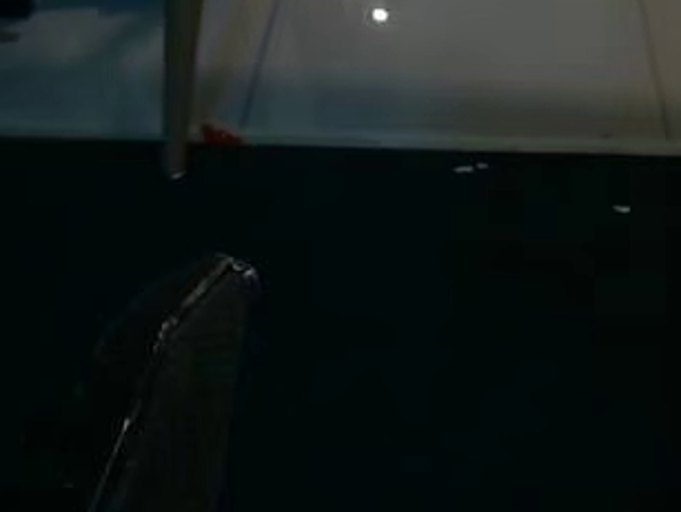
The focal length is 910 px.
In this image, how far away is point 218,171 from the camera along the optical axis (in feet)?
3.845

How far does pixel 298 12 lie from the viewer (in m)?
1.382

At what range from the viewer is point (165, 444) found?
0.277ft

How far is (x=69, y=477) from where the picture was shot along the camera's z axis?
0.245 feet

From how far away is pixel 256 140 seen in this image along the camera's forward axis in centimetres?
121.0
